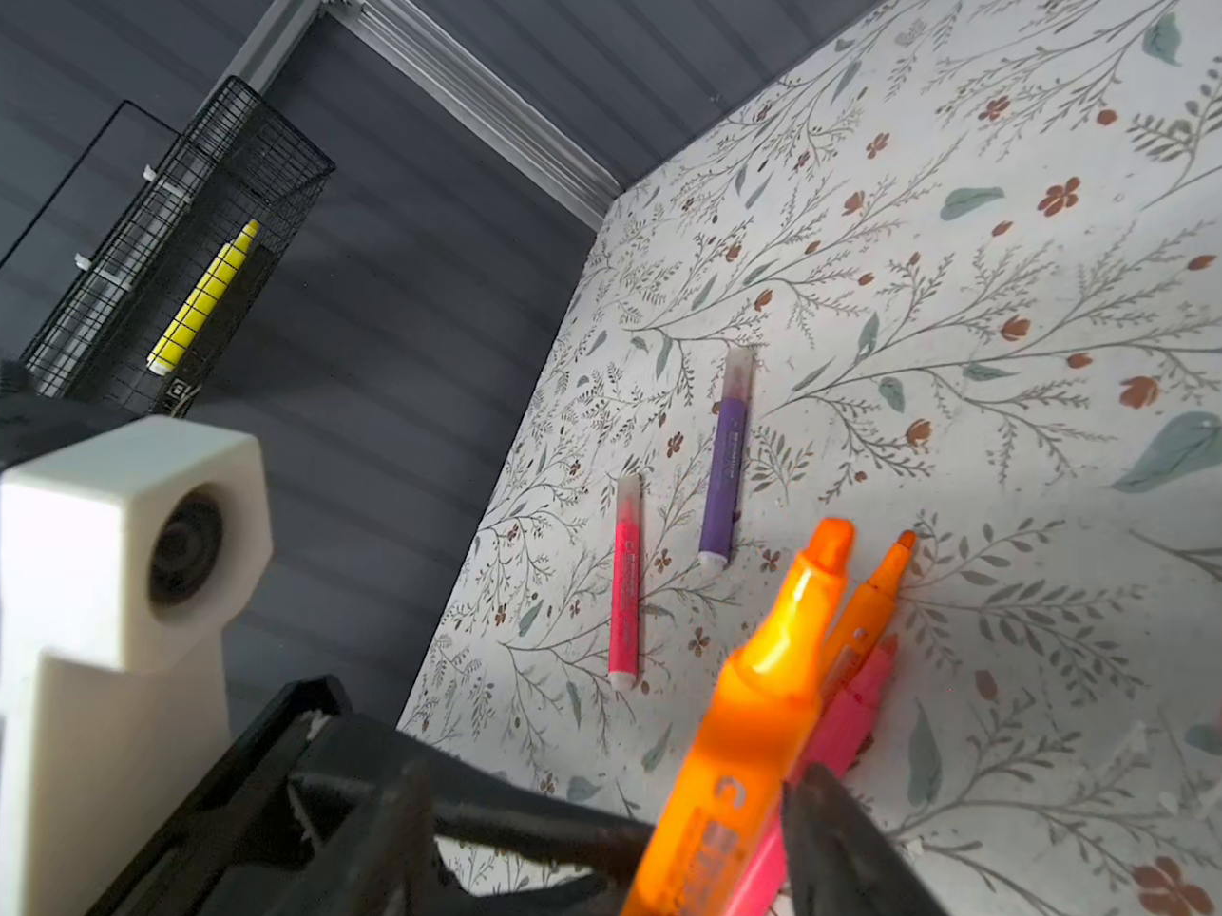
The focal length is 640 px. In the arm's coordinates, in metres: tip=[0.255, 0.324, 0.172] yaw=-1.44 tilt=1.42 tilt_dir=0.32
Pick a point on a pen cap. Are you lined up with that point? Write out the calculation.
Pen cap: pixel (797, 644)
Going straight down, the gripper lands at: (675, 824)
Offset right in the picture ≈ 0.034 m
Offset up in the picture ≈ 0.011 m
Picture right, in the arm's axes = (cos(yaw), sin(yaw)) = (cos(-1.44), sin(-1.44)) = (0.130, -0.991)
Picture up, in the arm's axes = (-sin(yaw), cos(yaw)) = (0.991, 0.130)
Move = offset right * picture right + offset up * picture up = 0.034 * (0.130, -0.991) + 0.011 * (0.991, 0.130) = (0.015, -0.032) m
New position = tip + move = (0.255, 0.324) + (0.015, -0.032) = (0.270, 0.292) m
Length of the move = sqrt(0.015^2 + (-0.032)^2) = 0.035 m
Lined up (within 0.02 m)? 0.035 >= 0.02, so no
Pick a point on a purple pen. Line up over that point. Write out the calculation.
Purple pen: pixel (734, 403)
Going straight down, the gripper lands at: (675, 824)
Offset right in the picture ≈ -0.054 m, after correcting for the viewing angle (in raw pixels, the point is right of the landing spot)
Offset up in the picture ≈ 0.259 m
Picture right, in the arm's axes = (cos(yaw), sin(yaw)) = (cos(-1.44), sin(-1.44)) = (0.130, -0.991)
Picture up, in the arm's axes = (-sin(yaw), cos(yaw)) = (0.991, 0.130)
Move = offset right * picture right + offset up * picture up = -0.054 * (0.130, -0.991) + 0.259 * (0.991, 0.130) = (0.250, 0.087) m
New position = tip + move = (0.255, 0.324) + (0.250, 0.087) = (0.505, 0.411) m
Length of the move = sqrt(0.250^2 + 0.087^2) = 0.265 m
Already lined up (within 0.02 m)? 0.265 >= 0.02, so no
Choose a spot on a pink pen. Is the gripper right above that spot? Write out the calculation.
Pink pen: pixel (626, 557)
Going straight down, the gripper lands at: (675, 824)
Offset right in the picture ≈ -0.153 m
Offset up in the picture ≈ 0.216 m
Picture right, in the arm's axes = (cos(yaw), sin(yaw)) = (cos(-1.44), sin(-1.44)) = (0.130, -0.991)
Picture up, in the arm's axes = (-sin(yaw), cos(yaw)) = (0.991, 0.130)
Move = offset right * picture right + offset up * picture up = -0.153 * (0.130, -0.991) + 0.216 * (0.991, 0.130) = (0.194, 0.180) m
New position = tip + move = (0.255, 0.324) + (0.194, 0.180) = (0.449, 0.504) m
Length of the move = sqrt(0.194^2 + 0.180^2) = 0.265 m
Lined up (within 0.02 m)? 0.265 >= 0.02, so no
